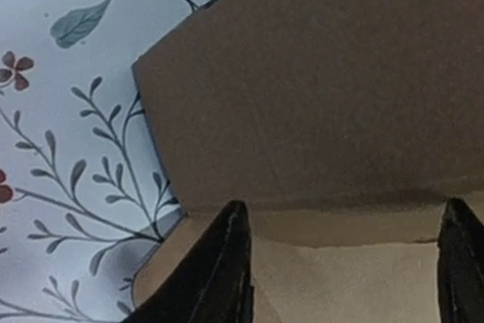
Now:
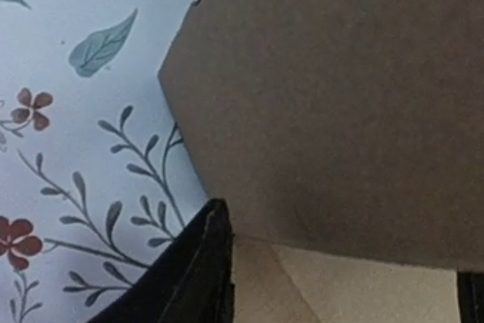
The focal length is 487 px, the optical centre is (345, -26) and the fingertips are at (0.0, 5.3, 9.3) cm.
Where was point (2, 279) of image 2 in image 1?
out of view
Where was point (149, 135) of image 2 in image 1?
[113, 104]
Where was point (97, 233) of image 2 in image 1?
[62, 187]
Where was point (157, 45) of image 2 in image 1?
[127, 28]
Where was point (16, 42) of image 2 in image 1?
[5, 9]
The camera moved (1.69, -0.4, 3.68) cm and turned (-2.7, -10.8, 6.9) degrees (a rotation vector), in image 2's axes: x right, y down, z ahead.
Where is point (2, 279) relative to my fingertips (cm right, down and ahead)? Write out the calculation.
Match in image 1: out of view, so can't triangulate
Depth by eye ≈ 10.9 cm
Right of the camera ≈ -11.1 cm
Down from the camera ≈ 9.9 cm
From the fingertips = (right, down, depth) − fingertips = (-11.1, 9.9, 10.9) − (0.0, 5.3, 9.3) = (-11.1, 4.6, 1.6) cm
Between the fingers? no
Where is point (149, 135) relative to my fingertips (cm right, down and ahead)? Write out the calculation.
Match in image 1: (113, 104)
Lens distortion: significant, but it mostly cancels in the depth
With the camera's turn undone = (113, 104) rotated by (2.7, 10.8, -6.9) degrees = (234, 92)
Disparity in x = 234 − 149 = 85 px
Pixels from centre = 234 − 345 = -111 px
Depth = (focal length × move right − pixels from centre × move ahead) / disparity = (487 × 1.69 − (-111) × 3.68) / 85 = (823.03 − (-408.48)) / 85 = 1231.51 / 85 = 14.5 cm
Right of the camera ≈ -6.4 cm
Down from the camera ≈ 5.2 cm
From the fingertips = (right, down, depth) − fingertips = (-6.4, 5.2, 14.5) − (0.0, 5.3, 9.3) = (-6.4, -0.1, 5.2) cm
Between the fingers? no
